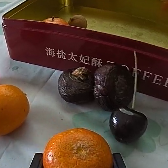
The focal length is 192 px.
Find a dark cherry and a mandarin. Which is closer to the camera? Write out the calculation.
Dark cherry: pixel (127, 125), depth ≈ 12.7 cm
Mandarin: pixel (77, 161), depth ≈ 9.7 cm
Depths: 9.7 < 12.7
Closer: mandarin
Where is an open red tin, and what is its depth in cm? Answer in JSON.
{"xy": [109, 58], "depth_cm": 15.6}
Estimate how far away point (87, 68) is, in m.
0.17
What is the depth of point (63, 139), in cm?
10.7
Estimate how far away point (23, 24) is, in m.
0.16
